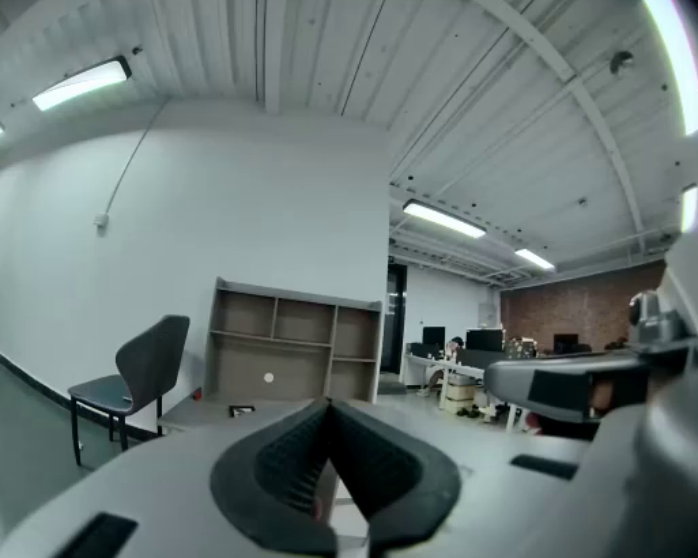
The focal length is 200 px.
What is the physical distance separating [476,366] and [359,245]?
2561 millimetres

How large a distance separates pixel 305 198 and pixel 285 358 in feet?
3.289

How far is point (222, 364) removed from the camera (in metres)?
0.916

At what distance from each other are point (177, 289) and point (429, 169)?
2.634 meters

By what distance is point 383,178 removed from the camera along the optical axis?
60.38 inches

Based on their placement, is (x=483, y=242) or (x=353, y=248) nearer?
(x=353, y=248)

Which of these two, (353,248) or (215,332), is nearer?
(215,332)

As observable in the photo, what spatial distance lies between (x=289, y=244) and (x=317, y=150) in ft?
2.644

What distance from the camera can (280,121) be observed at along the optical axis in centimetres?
139.0

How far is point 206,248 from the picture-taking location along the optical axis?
1.025 meters

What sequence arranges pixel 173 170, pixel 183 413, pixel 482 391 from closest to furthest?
pixel 183 413
pixel 173 170
pixel 482 391

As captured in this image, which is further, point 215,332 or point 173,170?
point 173,170

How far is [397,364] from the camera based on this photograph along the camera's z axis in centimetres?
402.5

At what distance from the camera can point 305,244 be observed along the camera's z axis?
1215mm

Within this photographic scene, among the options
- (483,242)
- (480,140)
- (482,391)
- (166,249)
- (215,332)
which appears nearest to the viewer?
(215,332)

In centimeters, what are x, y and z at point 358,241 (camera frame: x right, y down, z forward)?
(6.3, -24.4, 133.4)

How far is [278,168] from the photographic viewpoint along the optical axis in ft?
4.199

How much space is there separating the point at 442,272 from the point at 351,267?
13.979 feet

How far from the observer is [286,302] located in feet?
3.604

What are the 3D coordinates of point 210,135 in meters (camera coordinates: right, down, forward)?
(-1.001, -1.113, 1.186)

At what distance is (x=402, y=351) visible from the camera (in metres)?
4.092

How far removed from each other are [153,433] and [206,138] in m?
2.019

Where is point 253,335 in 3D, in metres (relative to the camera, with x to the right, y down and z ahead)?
(-0.481, 0.284, 0.945)
